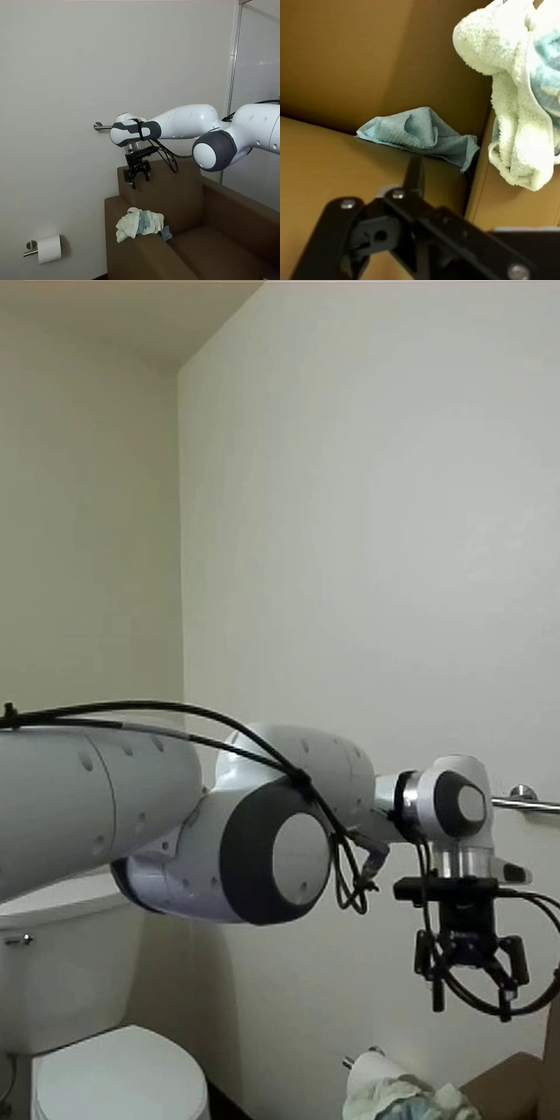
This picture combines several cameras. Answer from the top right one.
In this image, the depth of the blue rag at column 418, row 134 is roughly 54.3 cm.
The depth of the armrest at column 522, row 210 is 30.5 cm.
In this image, the depth of point column 460, row 160 is roughly 55.0 cm.
Point column 395, row 146 is at a depth of 55.3 cm.
Measured from the camera, the closer of point column 350, row 76 and point column 435, row 182 is point column 435, row 182.
The depth at point column 408, row 25 is 56.3 cm.
A string stretched from the blue rag at column 418, row 134 to point column 460, row 160 would measure 9.5 cm.
The image puts point column 408, row 42 at a depth of 56.9 cm.
